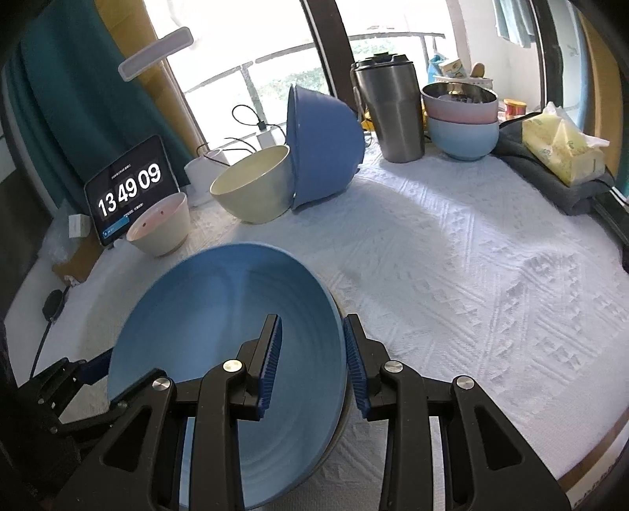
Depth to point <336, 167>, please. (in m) About 0.243 m from the camera.
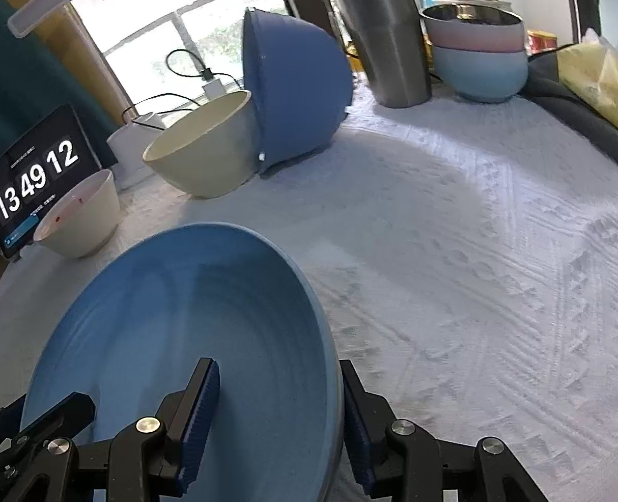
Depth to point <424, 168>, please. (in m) About 0.229 m from the camera.
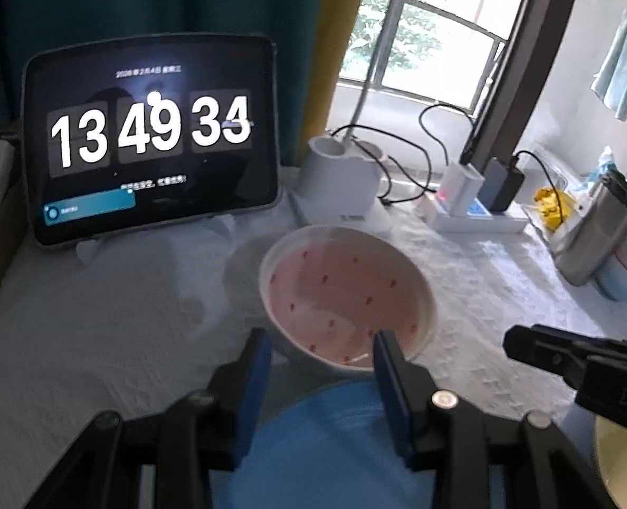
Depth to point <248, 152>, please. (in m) About 0.293 m from the camera.
